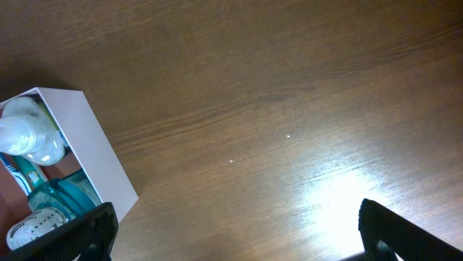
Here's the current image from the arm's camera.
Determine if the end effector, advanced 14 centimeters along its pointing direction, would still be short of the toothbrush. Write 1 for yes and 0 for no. 1
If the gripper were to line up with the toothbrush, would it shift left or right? left
